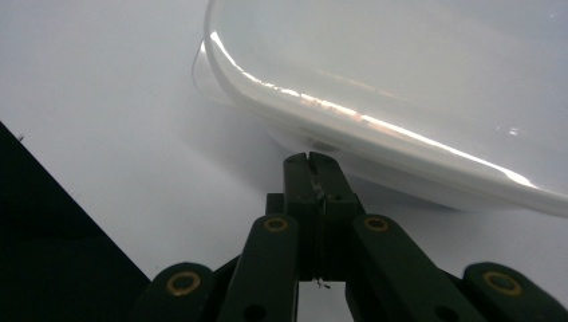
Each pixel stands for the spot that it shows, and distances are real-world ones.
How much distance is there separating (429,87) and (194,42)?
4.97 inches

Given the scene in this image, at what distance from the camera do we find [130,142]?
157mm

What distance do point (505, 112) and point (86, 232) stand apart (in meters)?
0.211

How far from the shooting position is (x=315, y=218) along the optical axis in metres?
0.078

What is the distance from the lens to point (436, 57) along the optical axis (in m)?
0.142

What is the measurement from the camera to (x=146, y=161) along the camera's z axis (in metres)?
0.154

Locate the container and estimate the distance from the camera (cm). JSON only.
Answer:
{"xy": [402, 86], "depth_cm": 13.4}

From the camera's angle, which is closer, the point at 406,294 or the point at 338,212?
the point at 406,294

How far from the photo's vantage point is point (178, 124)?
15.6 cm

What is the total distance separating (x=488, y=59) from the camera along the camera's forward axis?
0.453ft

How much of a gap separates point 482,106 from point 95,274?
201 millimetres

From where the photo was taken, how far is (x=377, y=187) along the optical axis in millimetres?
124

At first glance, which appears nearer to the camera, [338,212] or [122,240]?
[338,212]

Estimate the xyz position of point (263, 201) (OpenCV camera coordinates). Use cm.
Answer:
(-1.0, 2.0, 14.0)

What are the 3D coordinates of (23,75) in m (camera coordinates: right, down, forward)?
(-0.159, -0.052, 0.177)

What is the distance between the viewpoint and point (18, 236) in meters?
0.152

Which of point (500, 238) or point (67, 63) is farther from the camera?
point (67, 63)
